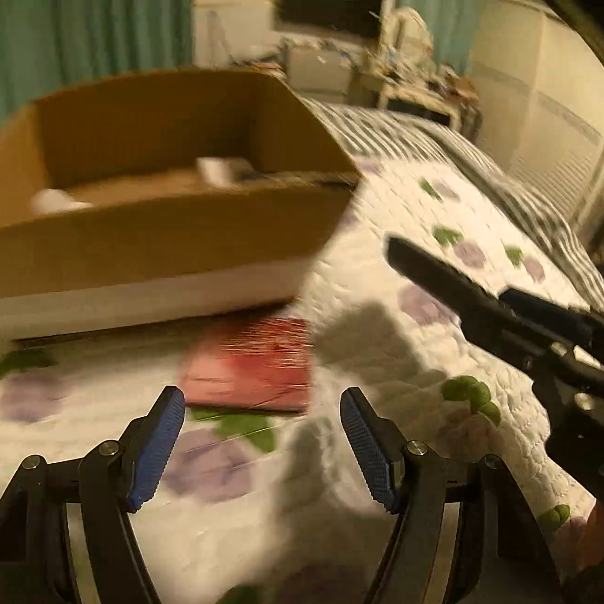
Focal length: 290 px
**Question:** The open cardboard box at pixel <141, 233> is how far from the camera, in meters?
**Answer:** 0.09 m.

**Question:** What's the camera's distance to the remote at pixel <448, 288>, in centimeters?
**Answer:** 11 cm.

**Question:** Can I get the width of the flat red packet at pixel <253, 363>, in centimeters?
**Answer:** 6 cm.

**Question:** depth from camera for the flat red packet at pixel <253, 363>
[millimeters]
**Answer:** 150 mm.

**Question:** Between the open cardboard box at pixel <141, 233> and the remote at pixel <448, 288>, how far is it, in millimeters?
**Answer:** 126 mm.

